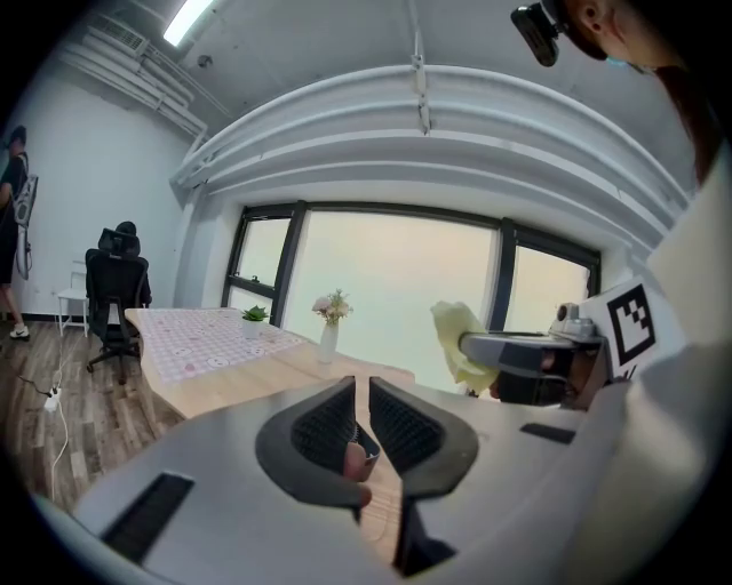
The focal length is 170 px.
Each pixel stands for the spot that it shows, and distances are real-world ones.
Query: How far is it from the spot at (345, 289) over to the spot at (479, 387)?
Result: 124.4 cm
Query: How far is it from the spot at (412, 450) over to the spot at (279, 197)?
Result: 187.8 cm
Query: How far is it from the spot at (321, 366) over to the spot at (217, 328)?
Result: 60.1 cm
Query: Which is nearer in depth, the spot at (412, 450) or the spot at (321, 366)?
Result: the spot at (412, 450)
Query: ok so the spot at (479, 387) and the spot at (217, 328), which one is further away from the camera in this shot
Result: the spot at (217, 328)
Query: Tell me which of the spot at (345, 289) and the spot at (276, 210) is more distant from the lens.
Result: the spot at (276, 210)
